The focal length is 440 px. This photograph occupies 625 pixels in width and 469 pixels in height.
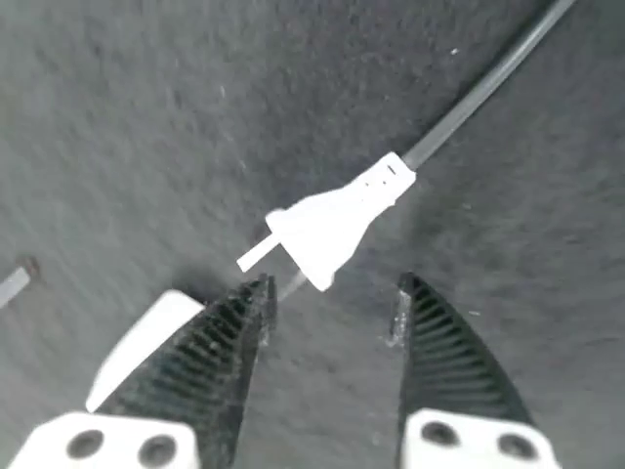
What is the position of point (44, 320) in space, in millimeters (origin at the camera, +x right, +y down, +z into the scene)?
(-90, 32, 153)

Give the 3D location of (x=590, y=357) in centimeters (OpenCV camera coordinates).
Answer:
(10.0, 4.6, 15.7)

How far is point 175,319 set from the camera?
5.49 inches

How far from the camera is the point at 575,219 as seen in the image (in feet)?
0.425

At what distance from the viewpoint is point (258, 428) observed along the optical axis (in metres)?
0.180

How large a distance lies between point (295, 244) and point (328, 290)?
0.027m

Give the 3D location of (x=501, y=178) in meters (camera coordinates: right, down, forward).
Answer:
(0.054, -0.014, 0.124)

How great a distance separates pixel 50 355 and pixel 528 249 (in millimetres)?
168

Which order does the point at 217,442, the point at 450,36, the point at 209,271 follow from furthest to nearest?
the point at 209,271 > the point at 450,36 > the point at 217,442

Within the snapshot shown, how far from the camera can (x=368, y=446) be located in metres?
0.185

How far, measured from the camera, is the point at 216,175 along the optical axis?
0.409 ft

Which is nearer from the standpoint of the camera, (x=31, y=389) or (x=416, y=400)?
(x=416, y=400)

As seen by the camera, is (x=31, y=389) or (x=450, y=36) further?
(x=31, y=389)

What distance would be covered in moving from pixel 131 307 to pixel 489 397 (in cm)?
11.4

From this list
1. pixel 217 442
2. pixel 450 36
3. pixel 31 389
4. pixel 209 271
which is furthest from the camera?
pixel 31 389

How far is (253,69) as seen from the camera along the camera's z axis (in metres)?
0.110

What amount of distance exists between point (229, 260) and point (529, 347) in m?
0.108

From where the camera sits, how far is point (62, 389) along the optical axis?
17.1 cm

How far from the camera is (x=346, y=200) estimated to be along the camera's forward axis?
0.125 metres

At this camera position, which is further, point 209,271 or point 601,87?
point 209,271

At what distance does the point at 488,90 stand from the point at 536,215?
0.041 m

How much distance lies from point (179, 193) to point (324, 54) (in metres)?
0.056

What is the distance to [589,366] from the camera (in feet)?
0.523
